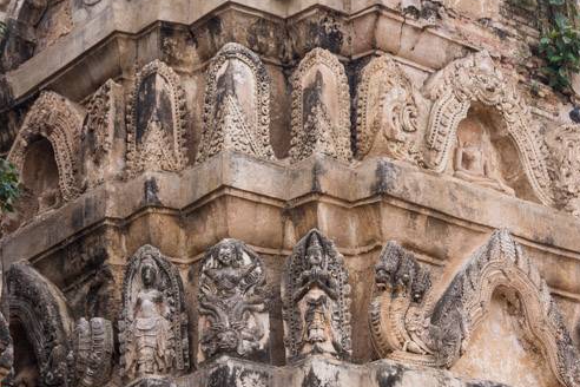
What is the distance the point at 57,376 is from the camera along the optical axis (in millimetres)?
12309

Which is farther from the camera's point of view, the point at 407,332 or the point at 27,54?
the point at 27,54

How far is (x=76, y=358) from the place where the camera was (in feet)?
39.8

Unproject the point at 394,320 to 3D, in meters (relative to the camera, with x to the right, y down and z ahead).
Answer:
(0.77, 0.94, 11.68)

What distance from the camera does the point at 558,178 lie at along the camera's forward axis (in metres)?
13.7

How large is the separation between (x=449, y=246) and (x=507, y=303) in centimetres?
78

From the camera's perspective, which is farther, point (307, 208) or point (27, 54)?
point (27, 54)

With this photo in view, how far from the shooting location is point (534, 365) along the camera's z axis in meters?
12.8

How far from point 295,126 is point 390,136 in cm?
75

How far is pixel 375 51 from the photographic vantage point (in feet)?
41.8

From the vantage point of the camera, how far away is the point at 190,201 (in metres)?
12.1

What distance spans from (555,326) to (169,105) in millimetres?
3588

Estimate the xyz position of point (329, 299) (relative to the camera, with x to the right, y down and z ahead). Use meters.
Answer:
(0.29, 0.77, 11.61)

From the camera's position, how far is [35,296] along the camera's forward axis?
1269 cm

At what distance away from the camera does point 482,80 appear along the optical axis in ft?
43.2

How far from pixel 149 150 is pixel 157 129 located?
0.19 m

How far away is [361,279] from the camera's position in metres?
12.1

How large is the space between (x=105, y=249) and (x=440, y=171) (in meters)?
2.72

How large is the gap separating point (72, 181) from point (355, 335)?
289 cm

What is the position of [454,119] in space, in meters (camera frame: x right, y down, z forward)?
(1.34, -0.60, 12.87)
